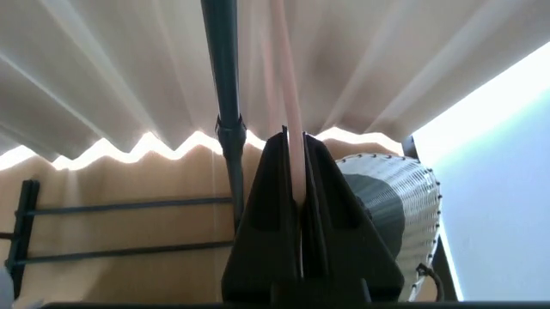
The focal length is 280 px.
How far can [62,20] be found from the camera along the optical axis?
47.0cm

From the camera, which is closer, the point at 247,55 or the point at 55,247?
the point at 247,55

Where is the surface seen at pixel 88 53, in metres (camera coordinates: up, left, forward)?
(0.201, 0.368, 0.553)

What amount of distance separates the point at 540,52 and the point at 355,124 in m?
0.564

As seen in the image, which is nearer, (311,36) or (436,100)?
(311,36)

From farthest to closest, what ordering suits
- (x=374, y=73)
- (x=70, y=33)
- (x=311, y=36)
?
(x=374, y=73), (x=311, y=36), (x=70, y=33)

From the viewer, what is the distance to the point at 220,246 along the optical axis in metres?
0.933

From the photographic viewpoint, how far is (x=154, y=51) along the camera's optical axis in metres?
0.571

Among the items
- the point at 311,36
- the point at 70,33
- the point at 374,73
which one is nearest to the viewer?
the point at 70,33

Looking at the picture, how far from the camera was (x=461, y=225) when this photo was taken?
2.892ft

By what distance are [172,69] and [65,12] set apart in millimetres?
219

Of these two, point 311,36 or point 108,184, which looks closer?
point 311,36

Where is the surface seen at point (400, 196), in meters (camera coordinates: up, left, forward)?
(-0.120, -0.361, 0.777)

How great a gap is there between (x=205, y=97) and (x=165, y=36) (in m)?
0.254

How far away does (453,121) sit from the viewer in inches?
33.90

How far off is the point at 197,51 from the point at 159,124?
1.162 ft

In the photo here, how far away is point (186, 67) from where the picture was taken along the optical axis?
64.9 centimetres

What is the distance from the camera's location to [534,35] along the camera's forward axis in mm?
599

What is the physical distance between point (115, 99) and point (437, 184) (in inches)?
33.33

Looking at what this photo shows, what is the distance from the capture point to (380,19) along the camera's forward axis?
24.84 inches

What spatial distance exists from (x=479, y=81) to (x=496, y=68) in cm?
5.4

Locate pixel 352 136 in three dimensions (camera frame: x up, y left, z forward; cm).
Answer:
(7.4, -33.0, 113.8)

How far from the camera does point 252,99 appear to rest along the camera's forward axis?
2.803ft
